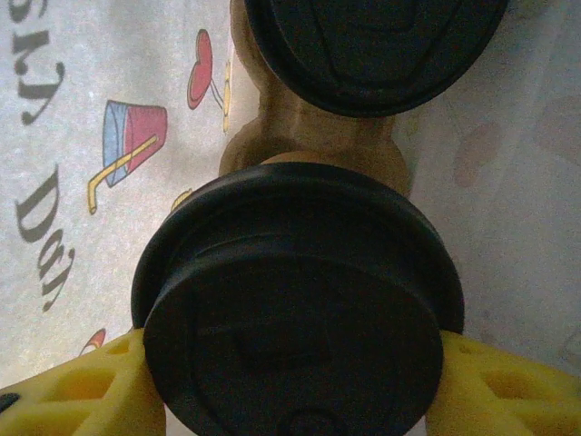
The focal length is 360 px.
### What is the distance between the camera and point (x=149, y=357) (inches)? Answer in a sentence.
The distance between the lens and point (x=149, y=357) is 3.1 inches.

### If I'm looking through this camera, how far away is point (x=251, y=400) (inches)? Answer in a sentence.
Measured from the camera, point (x=251, y=400) is 3.3 inches away.

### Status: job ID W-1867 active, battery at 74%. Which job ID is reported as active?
The active job ID is W-1867.

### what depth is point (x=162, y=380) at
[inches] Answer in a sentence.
The distance from the camera to point (x=162, y=380) is 2.8 inches.

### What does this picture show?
A yellow gripper is around a black-lidded cup, with another black lid and a brown holder behind it on a printed white covering.

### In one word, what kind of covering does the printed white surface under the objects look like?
Tablecloth

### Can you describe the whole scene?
Two round black lids are seen close up, the nearer one between the yellow fingers of a gripper. A brown holder is visible between and behind them. The pale covering underneath is printed with dark lettering, a red and blue cup with a yellow straw, and other small red drawings.

